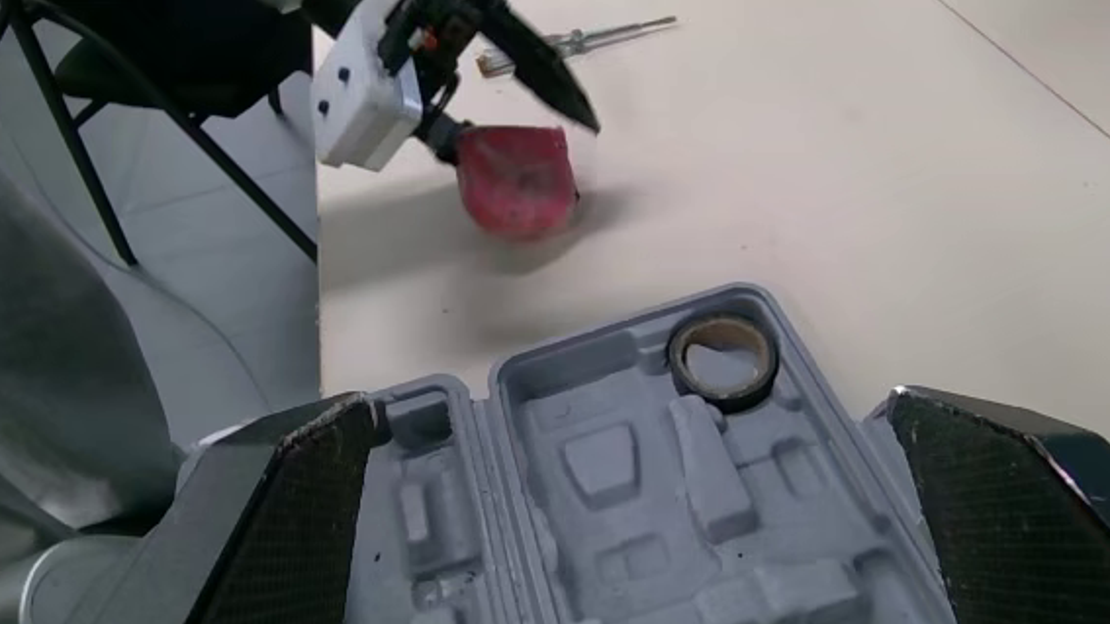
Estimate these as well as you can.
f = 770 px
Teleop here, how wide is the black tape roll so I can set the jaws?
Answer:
0.044 m.
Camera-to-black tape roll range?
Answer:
0.317 m.
